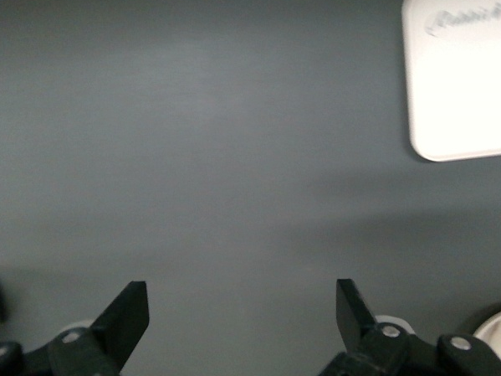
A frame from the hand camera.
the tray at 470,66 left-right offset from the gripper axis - right 26.8 cm
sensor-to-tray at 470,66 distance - 40.0 cm
